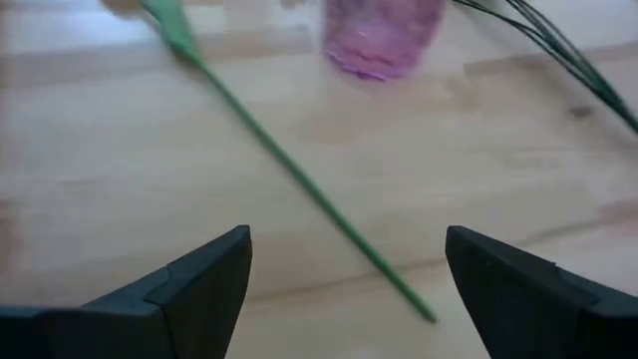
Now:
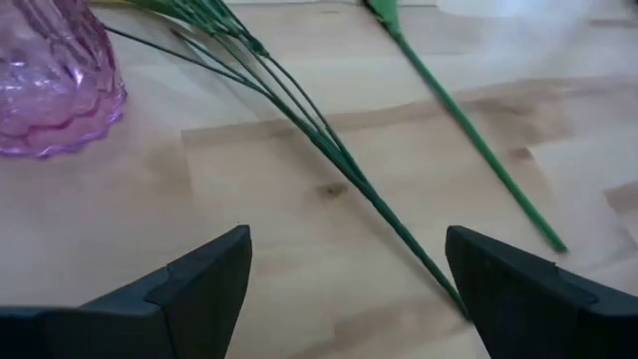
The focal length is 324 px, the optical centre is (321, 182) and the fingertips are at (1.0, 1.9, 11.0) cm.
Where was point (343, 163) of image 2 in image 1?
[600, 87]
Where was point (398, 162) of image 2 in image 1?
out of view
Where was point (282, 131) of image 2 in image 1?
[537, 63]
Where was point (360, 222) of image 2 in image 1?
[607, 138]
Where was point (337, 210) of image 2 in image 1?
[586, 128]
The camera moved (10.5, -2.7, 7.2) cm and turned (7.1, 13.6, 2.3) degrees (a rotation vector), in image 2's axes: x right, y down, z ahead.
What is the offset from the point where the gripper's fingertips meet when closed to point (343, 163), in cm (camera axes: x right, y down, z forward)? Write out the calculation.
Same point in image 1: (600, 87)
Lens distortion: small
With the camera's turn undone = (600, 87) rotated by (-7.1, -13.6, -2.3) degrees = (479, 132)
Parallax in x = 479 − 343 = 136 px
Pixels from centre = 479 − 321 = 158 px
Depth = (focal length × move right − pixels from centre × move ahead) / parallax = (324 × 10.5 − 158 × 7.2) / 136 = (3402 − 1137.6) / 136 = 2264.4 / 136 = 16.7 cm
Right of the camera = (x − centre x) × depth / focal length = (343 − 321) × 16.7 / 324 = 1.1 cm
Down from the camera = (y − centre y) × depth / focal length = (163 − 182) × 16.7 / 324 = -1.0 cm
From the fingertips = (right, down, depth) − fingertips = (1.1, -1.0, 16.7) − (1.0, 1.9, 11.0) = (0.1, -2.9, 5.7) cm
Would closing now pinch that exact spot? no
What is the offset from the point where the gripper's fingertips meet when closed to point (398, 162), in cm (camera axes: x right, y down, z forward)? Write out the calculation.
Same point in image 1: out of view, so can't triangulate
Depth by eye ≈ 18.8 cm
Right of the camera = (x − centre x) × depth / focal length = (398 − 321) × 18.8 / 324 = 4.5 cm
Down from the camera = (y − centre y) × depth / focal length = (162 − 182) × 18.8 / 324 = -1.2 cm
From the fingertips = (right, down, depth) − fingertips = (4.5, -1.2, 18.8) − (1.0, 1.9, 11.0) = (3.5, -3.1, 7.8) cm
Would closing now pinch that exact spot? no
